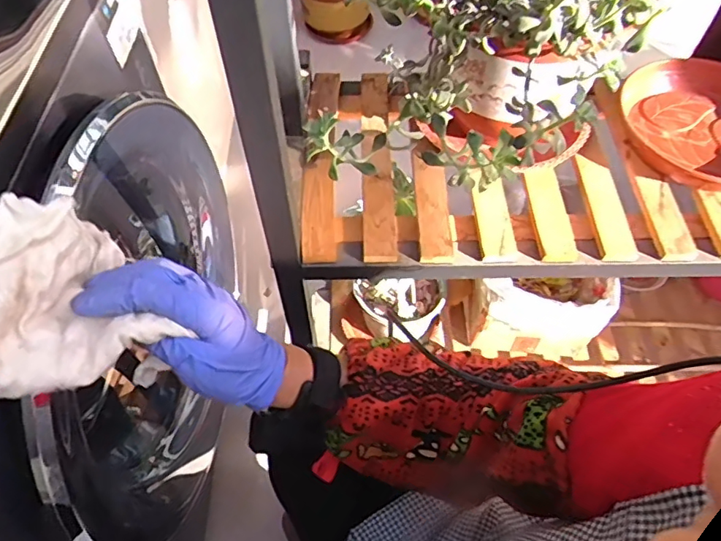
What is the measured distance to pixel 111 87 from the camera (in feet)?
1.91

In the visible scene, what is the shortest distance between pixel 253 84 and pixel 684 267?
402 mm

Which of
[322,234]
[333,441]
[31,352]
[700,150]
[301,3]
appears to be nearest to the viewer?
[31,352]

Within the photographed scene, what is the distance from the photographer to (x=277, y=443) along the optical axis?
44.6cm

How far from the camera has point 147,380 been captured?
1.299 ft

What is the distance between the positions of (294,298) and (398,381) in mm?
140

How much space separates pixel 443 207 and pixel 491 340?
488mm

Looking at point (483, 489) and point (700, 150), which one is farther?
point (700, 150)

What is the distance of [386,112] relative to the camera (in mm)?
570

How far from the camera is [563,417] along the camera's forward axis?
36.7 centimetres

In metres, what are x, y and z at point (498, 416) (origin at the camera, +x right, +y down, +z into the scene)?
(0.108, 0.114, 0.418)

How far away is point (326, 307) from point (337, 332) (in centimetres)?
8.8

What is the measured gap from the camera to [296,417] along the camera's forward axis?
43.8cm

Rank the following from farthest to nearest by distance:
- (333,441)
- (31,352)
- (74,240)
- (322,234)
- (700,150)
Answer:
(700,150) → (322,234) → (333,441) → (74,240) → (31,352)

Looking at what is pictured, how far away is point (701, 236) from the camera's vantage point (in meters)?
0.49

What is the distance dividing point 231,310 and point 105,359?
8.5 cm

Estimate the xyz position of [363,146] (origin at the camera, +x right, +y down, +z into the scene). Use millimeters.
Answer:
(3, -124, 538)

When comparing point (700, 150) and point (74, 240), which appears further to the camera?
point (700, 150)

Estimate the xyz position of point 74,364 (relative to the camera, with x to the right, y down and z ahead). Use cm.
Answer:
(-17.8, 5.8, 33.7)

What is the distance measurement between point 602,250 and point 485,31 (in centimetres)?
21.3

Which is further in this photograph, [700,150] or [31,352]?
[700,150]

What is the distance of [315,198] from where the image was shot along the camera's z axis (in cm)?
50.6

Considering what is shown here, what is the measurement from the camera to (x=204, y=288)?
386 mm
